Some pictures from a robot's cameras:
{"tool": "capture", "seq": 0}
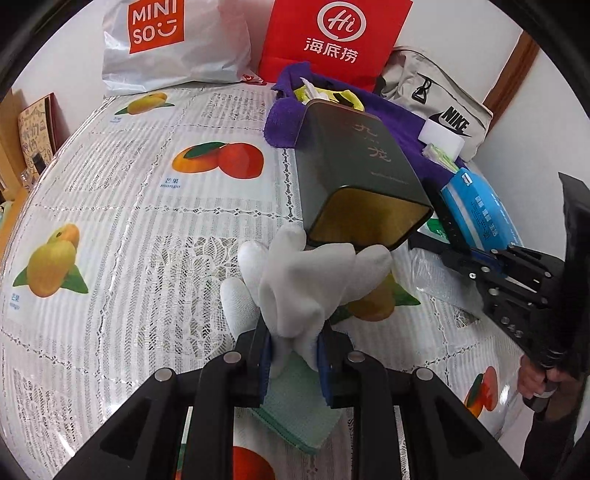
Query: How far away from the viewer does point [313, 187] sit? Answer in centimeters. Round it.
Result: 14 centimeters
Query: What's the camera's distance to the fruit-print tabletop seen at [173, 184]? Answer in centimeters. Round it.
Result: 16 centimeters
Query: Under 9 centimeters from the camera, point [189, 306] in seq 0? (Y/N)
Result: N
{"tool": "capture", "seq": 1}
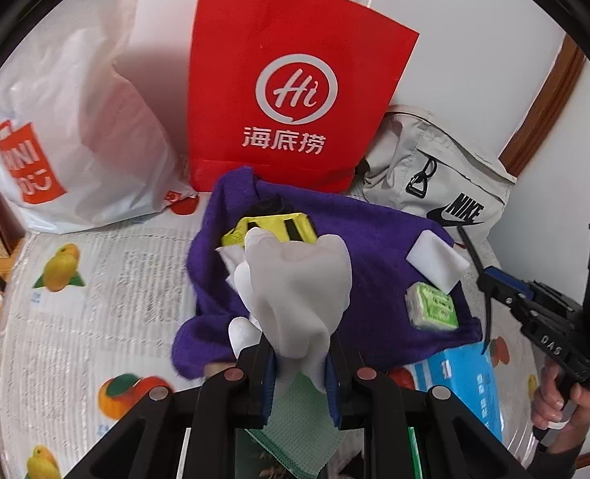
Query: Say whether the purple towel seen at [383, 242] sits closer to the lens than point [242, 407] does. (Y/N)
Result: N
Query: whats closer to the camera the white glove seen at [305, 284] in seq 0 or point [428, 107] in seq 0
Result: The white glove seen at [305, 284] in seq 0
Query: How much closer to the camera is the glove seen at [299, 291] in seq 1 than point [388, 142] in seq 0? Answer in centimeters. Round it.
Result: 6 centimeters
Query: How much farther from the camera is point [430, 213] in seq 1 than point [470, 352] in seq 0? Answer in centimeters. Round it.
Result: 20 centimeters
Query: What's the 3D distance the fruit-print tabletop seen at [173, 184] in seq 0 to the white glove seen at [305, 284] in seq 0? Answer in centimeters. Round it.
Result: 14 centimeters
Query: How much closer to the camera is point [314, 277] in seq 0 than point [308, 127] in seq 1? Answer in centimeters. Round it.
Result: 17 centimeters
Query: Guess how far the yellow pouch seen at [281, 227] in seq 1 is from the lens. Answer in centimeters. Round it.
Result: 28 centimeters
